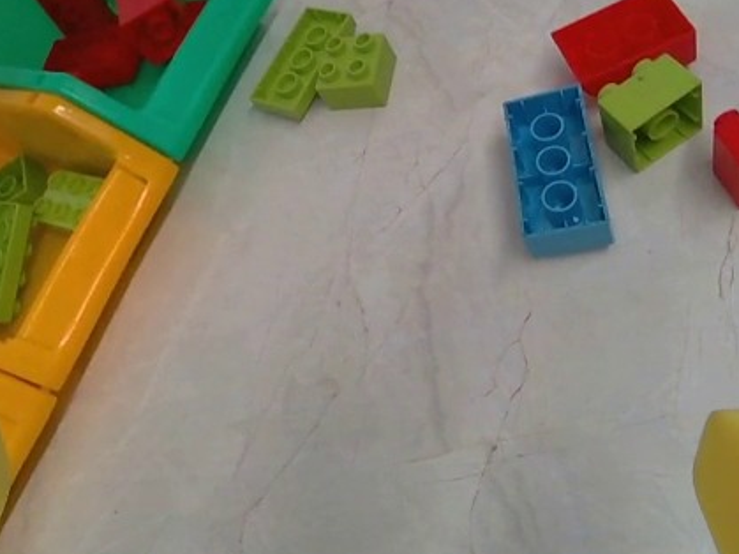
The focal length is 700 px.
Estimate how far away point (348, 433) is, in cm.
27.1
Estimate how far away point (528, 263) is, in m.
0.274
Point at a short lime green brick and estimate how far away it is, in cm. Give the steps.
Pixel: (649, 113)
Opposite edges: (607, 138), (698, 78)
Size in the image = √((698 − 607)² + (138 − 78)²) = 109 px
Real size ≈ 3.9 cm
Distance = focal length × real size ÷ size in the image = 700 × 3.9 ÷ 109 = 25.0 cm
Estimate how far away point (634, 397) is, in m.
0.235
